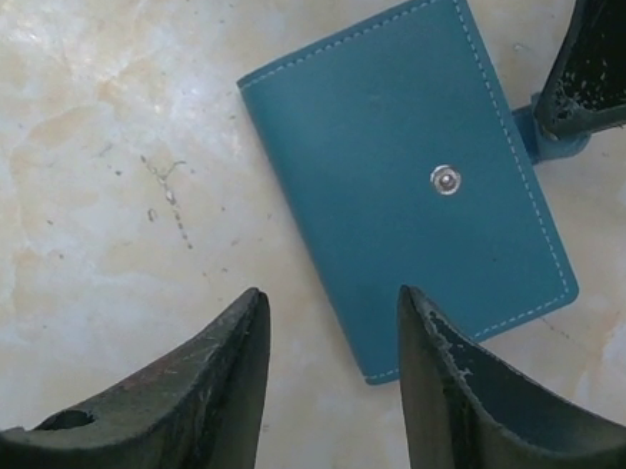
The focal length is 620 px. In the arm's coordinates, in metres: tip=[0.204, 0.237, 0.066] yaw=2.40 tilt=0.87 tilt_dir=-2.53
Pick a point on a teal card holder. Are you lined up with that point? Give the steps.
Teal card holder: pixel (396, 143)
Spot straight below the gripper: (293, 277)
Gap right in the image ≈ 0.027 m
Gap up in the image ≈ 0.042 m
Image right, in the arm's axes = (cos(yaw), sin(yaw)) = (cos(2.40), sin(2.40)) = (-0.737, 0.675)
Image up, in the arm's axes = (-sin(yaw), cos(yaw)) = (-0.675, -0.737)
Move = gap right × image right + gap up × image up = 0.027 × (-0.737, 0.675) + 0.042 × (-0.675, -0.737) = (-0.048, -0.013) m
Target = tip + move = (0.204, 0.237) + (-0.048, -0.013) = (0.156, 0.224) m
Distance to move = √((-0.048)² + (-0.013)²) = 0.050 m
Lined up (within 0.02 m)? 0.050 ≥ 0.02, so no
